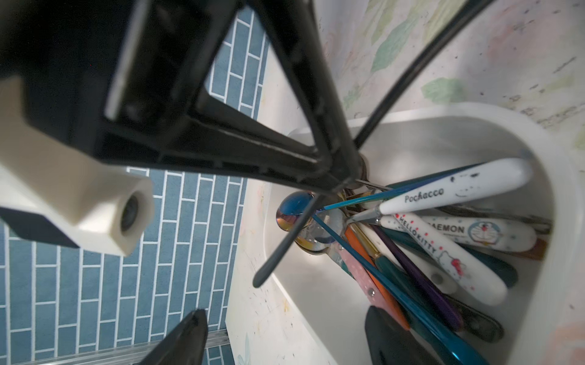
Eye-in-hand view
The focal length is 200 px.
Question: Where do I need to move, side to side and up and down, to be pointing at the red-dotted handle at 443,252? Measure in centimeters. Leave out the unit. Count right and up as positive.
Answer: (8.6, 1.1)

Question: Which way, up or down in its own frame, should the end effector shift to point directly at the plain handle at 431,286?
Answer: down

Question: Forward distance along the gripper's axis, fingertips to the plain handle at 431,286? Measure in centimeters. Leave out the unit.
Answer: 3.0

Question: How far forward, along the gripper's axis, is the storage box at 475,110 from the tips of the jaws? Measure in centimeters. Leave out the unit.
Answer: 3.3

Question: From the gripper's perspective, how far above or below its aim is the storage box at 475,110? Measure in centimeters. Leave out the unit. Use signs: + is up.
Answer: 7.8

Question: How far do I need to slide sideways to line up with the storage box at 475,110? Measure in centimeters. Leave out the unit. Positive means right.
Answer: 8.2

